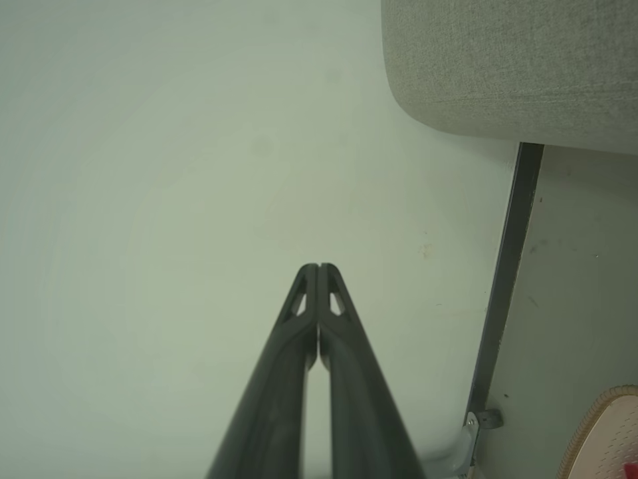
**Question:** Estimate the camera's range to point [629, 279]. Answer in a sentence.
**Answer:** The depth is 44.1 centimetres.

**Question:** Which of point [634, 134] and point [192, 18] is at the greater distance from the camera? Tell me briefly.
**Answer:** Looks like point [192, 18].

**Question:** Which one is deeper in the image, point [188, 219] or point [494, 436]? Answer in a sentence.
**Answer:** I think point [494, 436].

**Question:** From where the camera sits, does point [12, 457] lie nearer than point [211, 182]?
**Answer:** No.

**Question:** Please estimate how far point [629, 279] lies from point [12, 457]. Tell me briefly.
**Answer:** 126.2 centimetres

